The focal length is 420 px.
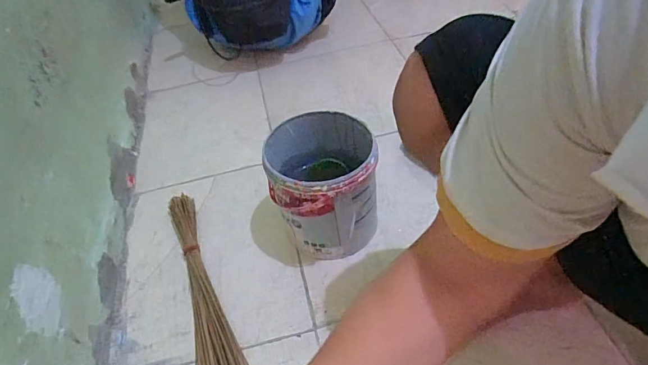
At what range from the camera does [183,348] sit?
642 millimetres

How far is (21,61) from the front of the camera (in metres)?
0.641

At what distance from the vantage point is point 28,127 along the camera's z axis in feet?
2.089

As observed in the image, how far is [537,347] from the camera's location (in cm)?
58.6

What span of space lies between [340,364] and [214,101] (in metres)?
0.890

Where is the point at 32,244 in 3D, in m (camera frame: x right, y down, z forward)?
(-0.388, 0.083, 0.553)

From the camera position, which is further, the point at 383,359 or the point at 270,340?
the point at 270,340

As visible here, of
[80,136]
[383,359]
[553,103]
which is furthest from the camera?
[80,136]

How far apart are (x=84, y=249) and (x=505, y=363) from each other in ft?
2.174

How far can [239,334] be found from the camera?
0.646m

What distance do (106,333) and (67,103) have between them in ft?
1.367

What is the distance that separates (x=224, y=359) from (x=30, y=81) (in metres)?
0.527

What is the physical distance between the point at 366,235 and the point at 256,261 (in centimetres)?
20.2

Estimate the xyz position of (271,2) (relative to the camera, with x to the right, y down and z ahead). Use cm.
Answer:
(-13.7, -47.1, 108.6)

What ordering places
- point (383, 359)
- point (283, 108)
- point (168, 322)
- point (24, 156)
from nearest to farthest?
1. point (383, 359)
2. point (24, 156)
3. point (168, 322)
4. point (283, 108)

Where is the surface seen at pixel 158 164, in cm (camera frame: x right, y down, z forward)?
(-37.3, -4.0, 93.4)

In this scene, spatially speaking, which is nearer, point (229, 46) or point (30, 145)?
point (30, 145)

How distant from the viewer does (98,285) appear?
686mm

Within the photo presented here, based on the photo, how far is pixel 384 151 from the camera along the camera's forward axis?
2.949 ft

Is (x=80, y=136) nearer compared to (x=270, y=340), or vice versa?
(x=270, y=340)

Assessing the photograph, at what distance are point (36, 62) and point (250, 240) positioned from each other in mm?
464

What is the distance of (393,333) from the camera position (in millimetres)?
341

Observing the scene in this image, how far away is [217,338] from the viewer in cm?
63.9
